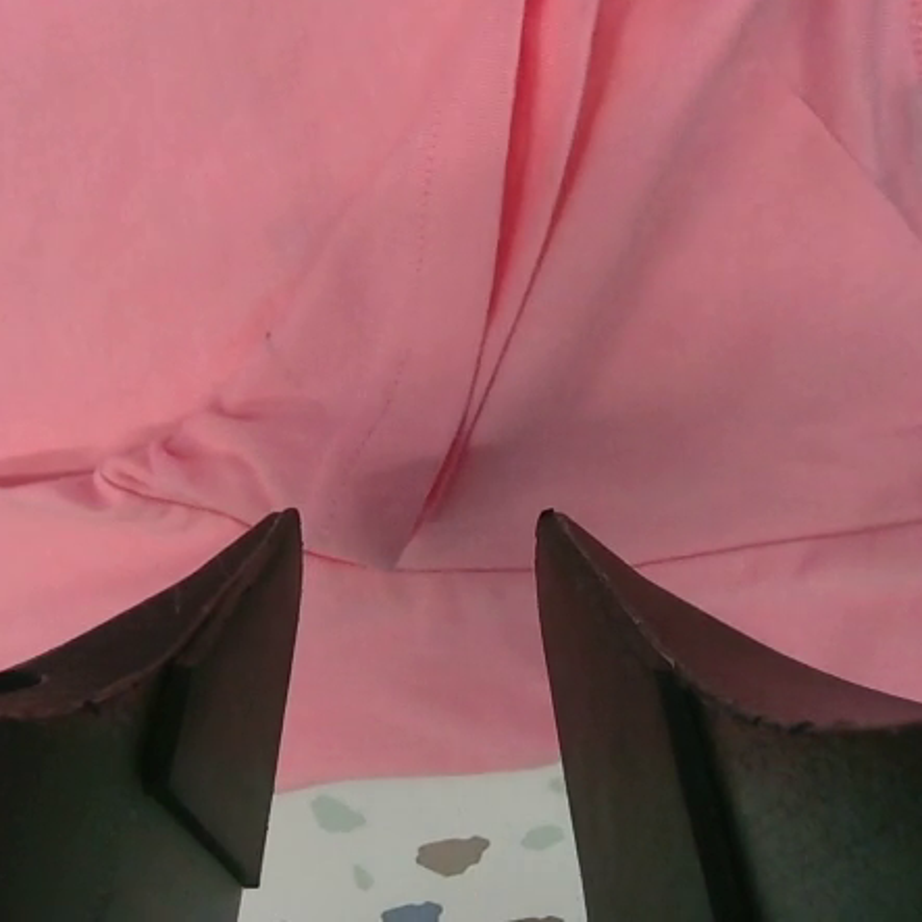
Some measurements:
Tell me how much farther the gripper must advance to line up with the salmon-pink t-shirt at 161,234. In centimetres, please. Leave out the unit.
7.2
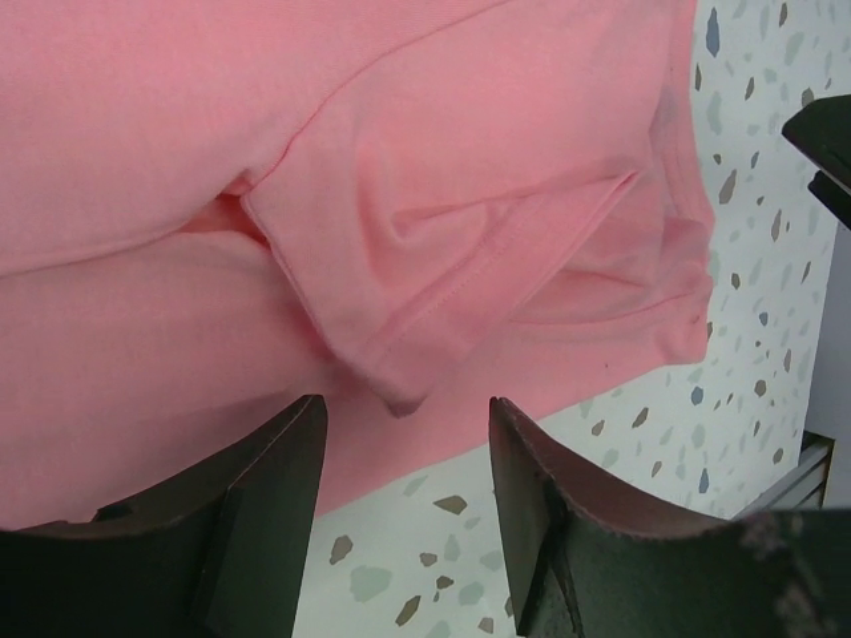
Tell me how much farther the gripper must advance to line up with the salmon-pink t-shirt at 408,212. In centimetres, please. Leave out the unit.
6.3
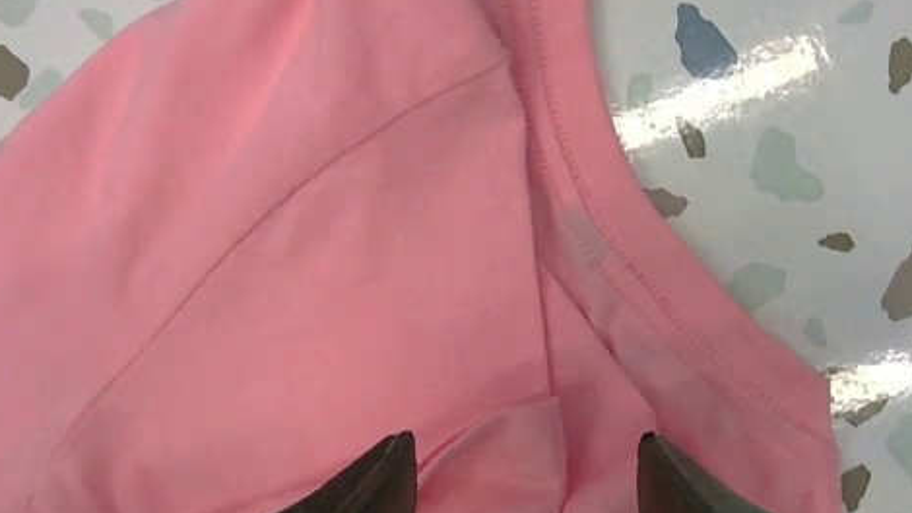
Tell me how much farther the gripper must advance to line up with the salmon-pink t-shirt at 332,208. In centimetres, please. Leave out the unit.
8.3
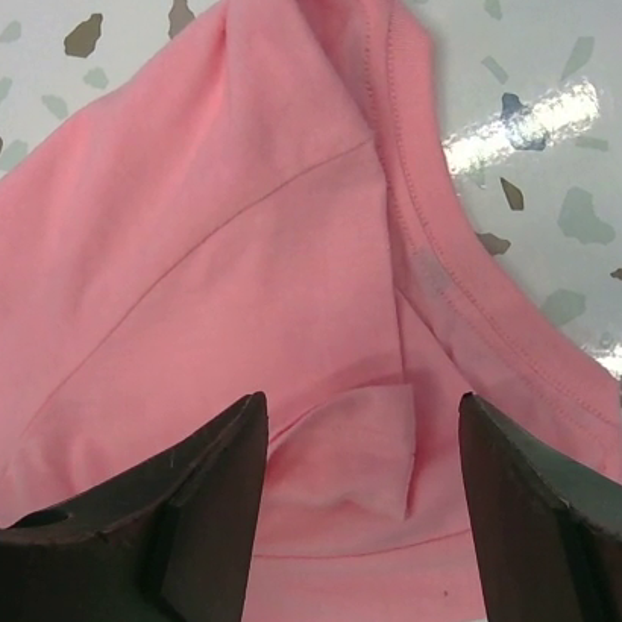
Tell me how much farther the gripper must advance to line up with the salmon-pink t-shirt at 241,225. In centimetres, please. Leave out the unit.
8.2
